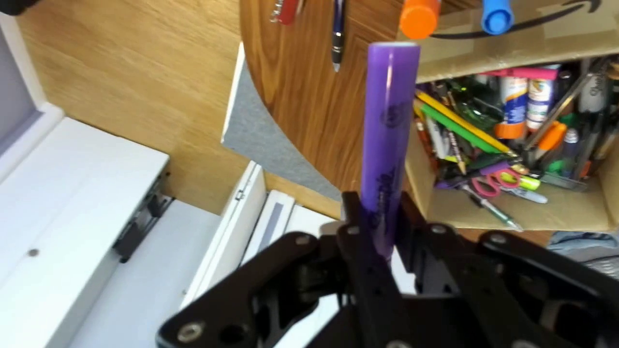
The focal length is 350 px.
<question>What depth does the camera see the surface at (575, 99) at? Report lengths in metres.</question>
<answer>Approx. 0.33 m</answer>
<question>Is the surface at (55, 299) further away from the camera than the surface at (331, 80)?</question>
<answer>Yep</answer>
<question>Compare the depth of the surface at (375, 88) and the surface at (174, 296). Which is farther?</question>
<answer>The surface at (174, 296)</answer>
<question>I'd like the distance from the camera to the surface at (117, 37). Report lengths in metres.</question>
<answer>Approx. 1.73 m</answer>
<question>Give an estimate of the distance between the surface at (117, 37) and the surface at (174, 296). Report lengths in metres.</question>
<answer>Approx. 1.62 m</answer>
